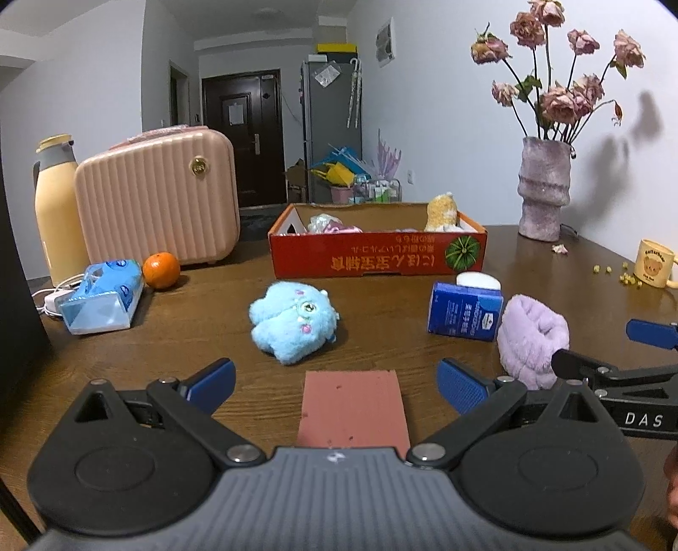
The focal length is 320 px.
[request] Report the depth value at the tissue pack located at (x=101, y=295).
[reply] It's 323 millimetres away.
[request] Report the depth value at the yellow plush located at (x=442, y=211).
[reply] It's 534 millimetres away.
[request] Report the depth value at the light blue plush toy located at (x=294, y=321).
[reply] It's 304 millimetres away.
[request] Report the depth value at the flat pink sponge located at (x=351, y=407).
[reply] It's 208 millimetres away.
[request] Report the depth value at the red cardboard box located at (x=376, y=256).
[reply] It's 462 millimetres away.
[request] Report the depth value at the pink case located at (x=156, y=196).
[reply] It's 459 millimetres away.
